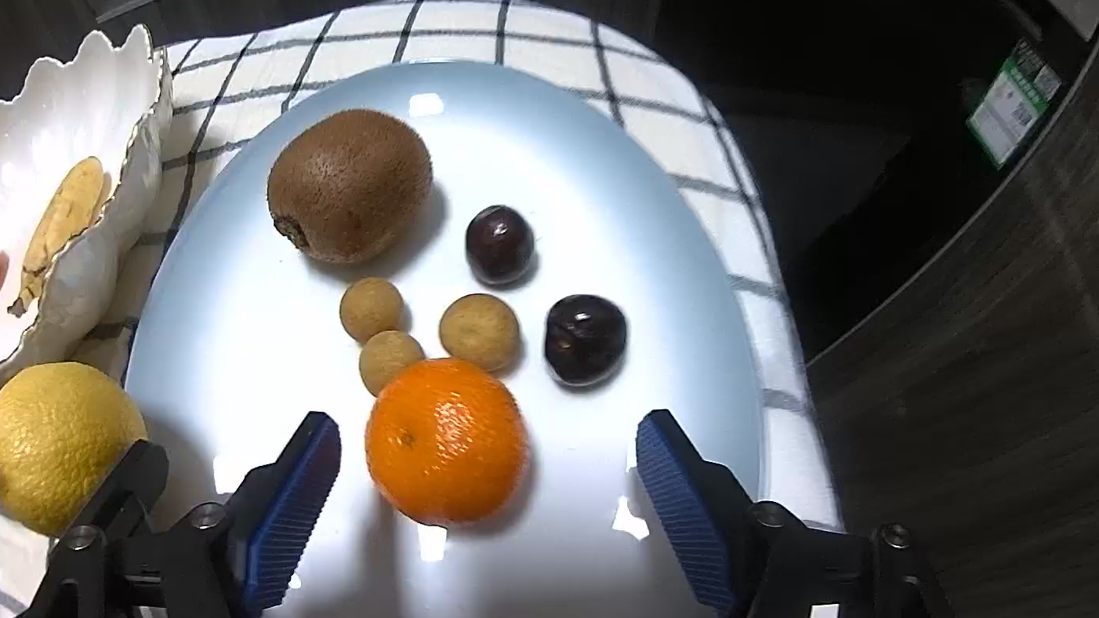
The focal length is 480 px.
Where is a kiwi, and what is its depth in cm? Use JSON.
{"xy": [351, 197], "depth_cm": 15.9}
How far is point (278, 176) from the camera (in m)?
0.163
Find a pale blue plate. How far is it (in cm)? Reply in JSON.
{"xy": [292, 611], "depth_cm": 12.6}
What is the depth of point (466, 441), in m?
0.118
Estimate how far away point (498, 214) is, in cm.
17.4
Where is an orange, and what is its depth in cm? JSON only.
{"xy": [447, 440], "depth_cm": 11.9}
